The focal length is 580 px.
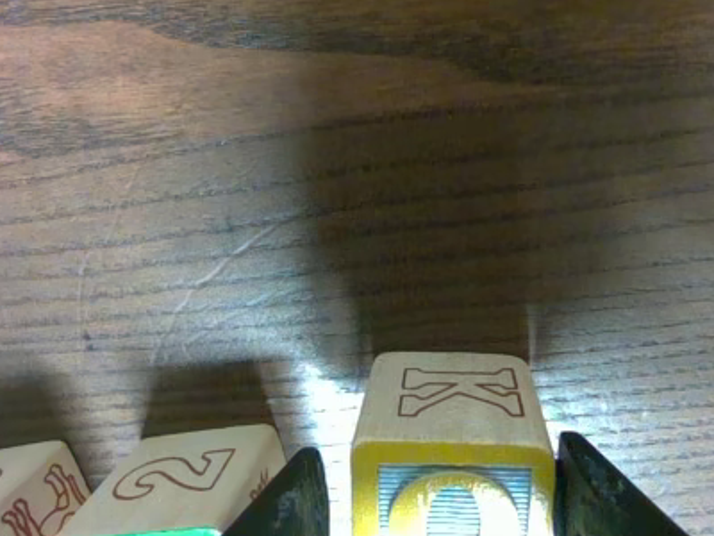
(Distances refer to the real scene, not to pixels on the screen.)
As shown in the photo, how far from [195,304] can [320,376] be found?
2.7cm

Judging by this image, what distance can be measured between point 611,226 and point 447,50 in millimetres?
41

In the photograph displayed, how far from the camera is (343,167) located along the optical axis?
10.3cm

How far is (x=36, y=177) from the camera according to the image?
0.11 meters

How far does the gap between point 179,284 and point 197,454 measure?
32 mm

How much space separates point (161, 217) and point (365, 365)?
0.05 meters

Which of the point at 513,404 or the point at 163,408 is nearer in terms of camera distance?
the point at 513,404

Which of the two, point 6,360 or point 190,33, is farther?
point 6,360

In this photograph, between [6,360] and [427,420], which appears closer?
[427,420]

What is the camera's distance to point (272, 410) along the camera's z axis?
4.67 inches

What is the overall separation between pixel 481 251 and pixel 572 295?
0.02 metres

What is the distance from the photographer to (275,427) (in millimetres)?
120

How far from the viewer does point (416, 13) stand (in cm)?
9.4

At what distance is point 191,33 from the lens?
0.10m

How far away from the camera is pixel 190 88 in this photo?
0.10m

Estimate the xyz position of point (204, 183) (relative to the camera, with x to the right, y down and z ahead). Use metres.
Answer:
(-0.027, -0.015, 0.108)

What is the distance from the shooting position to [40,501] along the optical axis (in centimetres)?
11.6

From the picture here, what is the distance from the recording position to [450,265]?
0.344 ft

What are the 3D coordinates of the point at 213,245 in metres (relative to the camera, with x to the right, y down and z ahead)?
(-0.026, -0.004, 0.111)

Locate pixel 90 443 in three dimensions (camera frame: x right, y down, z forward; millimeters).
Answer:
(-55, 37, 127)

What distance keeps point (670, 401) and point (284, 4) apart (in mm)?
100
